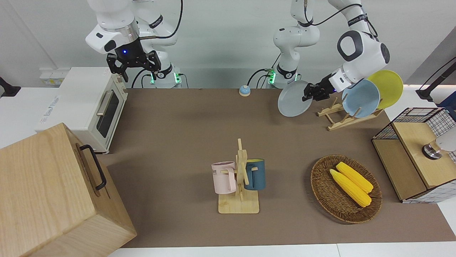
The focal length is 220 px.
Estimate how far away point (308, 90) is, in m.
0.925
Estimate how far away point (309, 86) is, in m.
0.916
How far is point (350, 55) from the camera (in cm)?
78.0
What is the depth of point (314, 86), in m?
0.913
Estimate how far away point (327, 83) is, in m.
0.875
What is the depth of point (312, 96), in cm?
98.2
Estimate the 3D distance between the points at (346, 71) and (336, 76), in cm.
3.7
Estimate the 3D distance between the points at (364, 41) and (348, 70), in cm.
10.2
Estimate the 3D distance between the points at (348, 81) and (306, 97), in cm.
19.5
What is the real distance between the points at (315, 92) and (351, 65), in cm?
17.7
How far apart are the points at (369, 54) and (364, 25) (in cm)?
18.9
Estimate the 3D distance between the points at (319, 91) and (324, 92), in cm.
2.8
